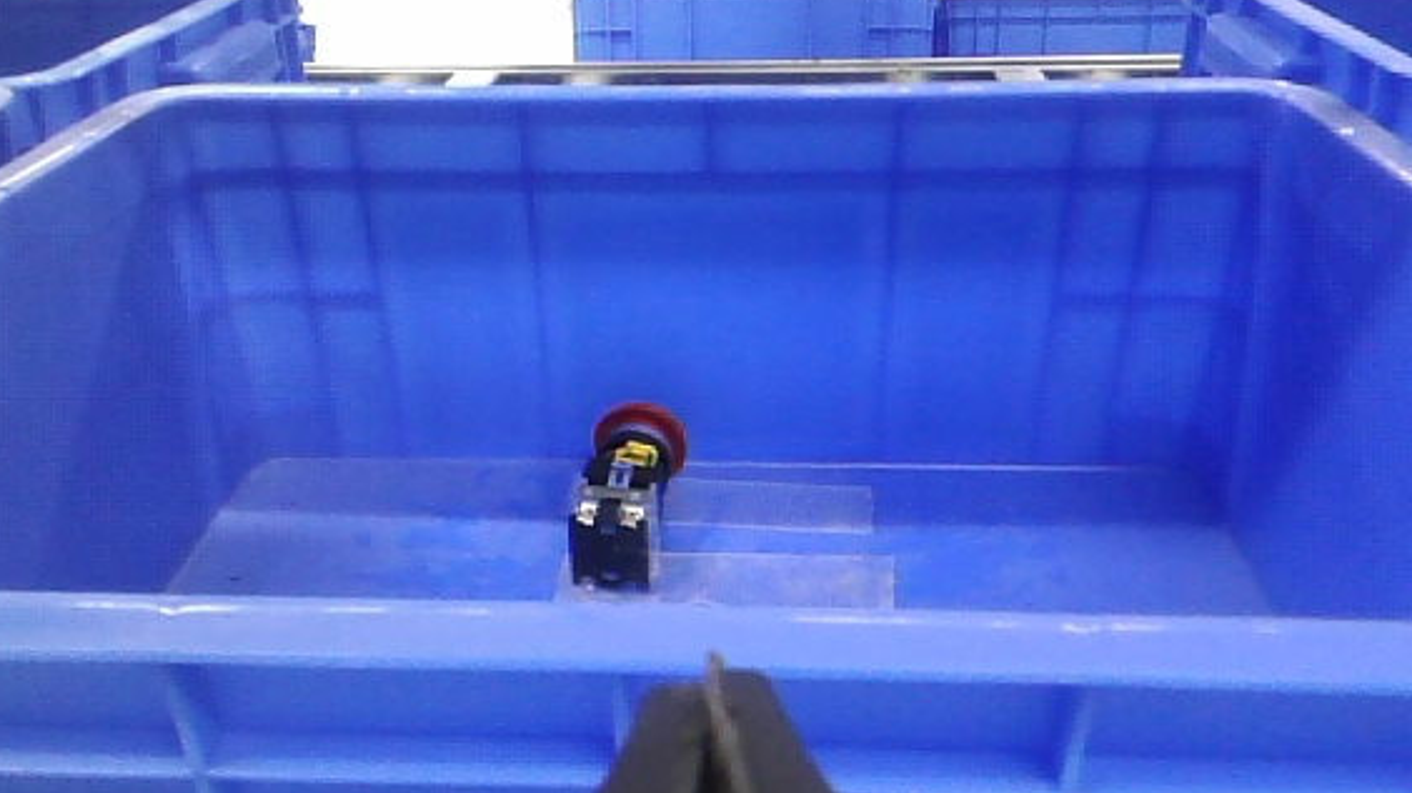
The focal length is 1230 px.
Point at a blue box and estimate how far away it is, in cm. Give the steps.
Position in the image: (754, 6)
Opposite edges: (574, 9), (932, 5)
Apparent span = sqrt((932 - 574)^2 + (9 - 5)^2) = 358 px
Real span: about 41.7 cm
Depth = focal length * real span / apparent span = 1230 * 41.7 / 358 = 143.3 cm
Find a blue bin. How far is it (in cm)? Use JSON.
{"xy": [1082, 494], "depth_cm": 50.3}
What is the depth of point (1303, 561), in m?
0.416
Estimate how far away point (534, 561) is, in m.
0.475
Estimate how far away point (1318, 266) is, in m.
0.408
